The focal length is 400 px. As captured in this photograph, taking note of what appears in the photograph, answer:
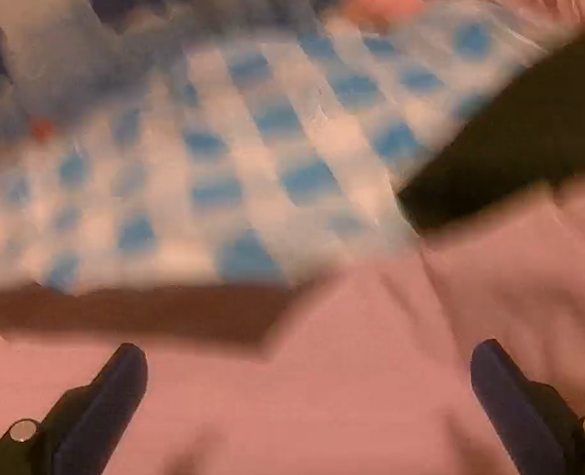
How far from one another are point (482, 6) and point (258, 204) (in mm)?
467

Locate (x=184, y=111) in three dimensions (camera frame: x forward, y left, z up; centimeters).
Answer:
(51.2, 15.0, 17.4)

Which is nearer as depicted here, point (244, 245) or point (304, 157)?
point (244, 245)

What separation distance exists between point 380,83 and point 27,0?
0.763 meters

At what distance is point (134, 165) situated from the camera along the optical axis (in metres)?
0.489

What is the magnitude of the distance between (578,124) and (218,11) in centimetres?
77.9

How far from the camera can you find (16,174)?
55.5 centimetres

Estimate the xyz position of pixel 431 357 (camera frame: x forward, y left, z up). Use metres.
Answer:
(0.180, -0.068, -0.060)

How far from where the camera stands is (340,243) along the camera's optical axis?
0.306m

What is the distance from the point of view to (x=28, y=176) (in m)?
0.532

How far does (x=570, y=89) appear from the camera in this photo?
0.563 feet

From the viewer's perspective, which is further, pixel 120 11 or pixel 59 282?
pixel 120 11

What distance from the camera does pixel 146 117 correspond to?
53.8 cm

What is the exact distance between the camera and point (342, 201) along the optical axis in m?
0.350

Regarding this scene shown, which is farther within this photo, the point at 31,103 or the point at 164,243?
the point at 31,103

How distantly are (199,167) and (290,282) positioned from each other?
0.808 ft

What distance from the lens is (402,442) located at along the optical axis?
0.154 metres
